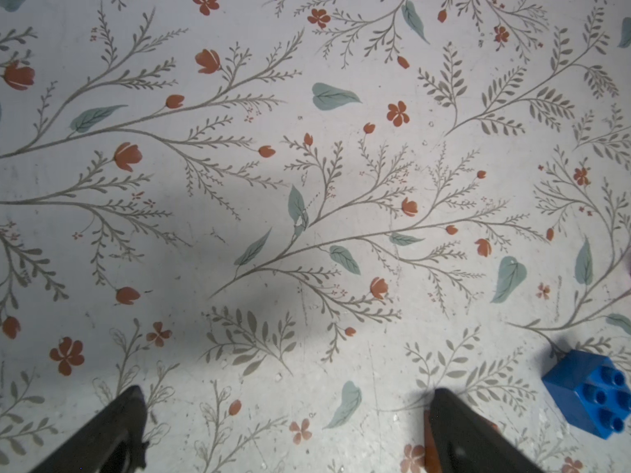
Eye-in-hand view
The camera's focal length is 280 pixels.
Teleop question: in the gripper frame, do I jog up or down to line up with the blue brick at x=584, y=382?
down
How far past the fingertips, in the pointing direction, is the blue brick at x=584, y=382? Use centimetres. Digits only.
4.6
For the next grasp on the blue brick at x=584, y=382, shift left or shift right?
right
